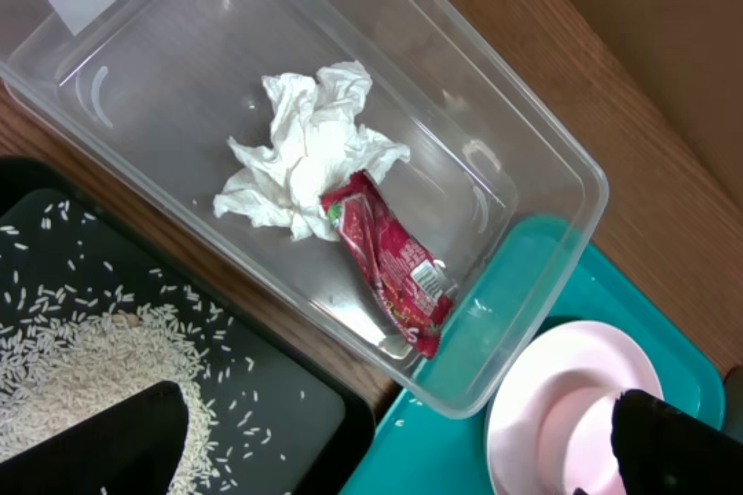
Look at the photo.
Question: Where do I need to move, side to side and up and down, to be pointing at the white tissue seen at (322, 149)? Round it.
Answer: Left by 2 inches; up by 0 inches.

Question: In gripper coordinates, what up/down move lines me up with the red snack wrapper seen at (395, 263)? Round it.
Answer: Down by 3 inches.

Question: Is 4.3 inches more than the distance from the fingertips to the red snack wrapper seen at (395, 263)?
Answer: No.

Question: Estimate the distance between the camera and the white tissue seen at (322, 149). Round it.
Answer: 11 inches.

